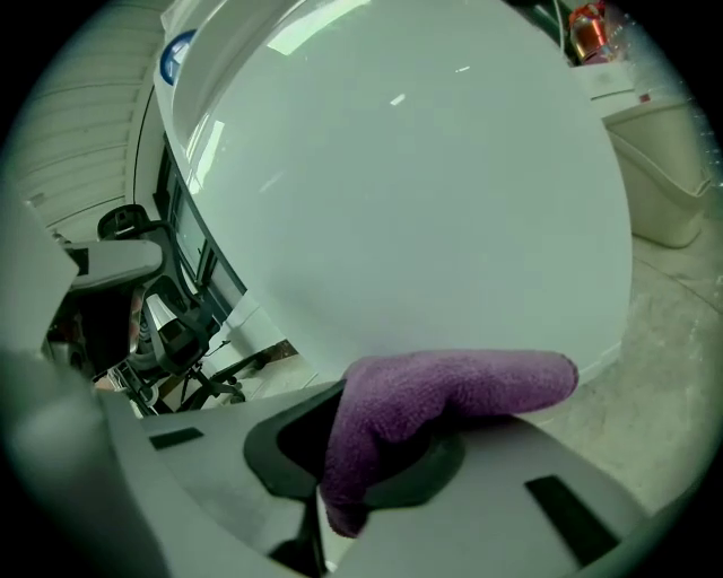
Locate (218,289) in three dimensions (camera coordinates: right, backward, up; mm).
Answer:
(-1584, -1565, 65)

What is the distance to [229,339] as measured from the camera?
102.6 centimetres

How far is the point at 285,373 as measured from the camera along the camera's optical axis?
0.731 metres

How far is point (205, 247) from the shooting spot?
3.759 feet

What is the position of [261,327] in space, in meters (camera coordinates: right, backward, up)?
(-0.514, -0.794, -0.167)

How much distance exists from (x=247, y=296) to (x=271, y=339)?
24.6 centimetres

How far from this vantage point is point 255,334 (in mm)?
847

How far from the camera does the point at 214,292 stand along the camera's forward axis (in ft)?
5.327

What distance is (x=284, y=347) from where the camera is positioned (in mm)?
806

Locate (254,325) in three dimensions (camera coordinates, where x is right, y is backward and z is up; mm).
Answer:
(-567, -812, -160)

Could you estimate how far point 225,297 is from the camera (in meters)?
1.580

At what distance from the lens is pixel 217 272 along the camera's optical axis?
142.4cm

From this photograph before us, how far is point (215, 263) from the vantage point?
1380 mm
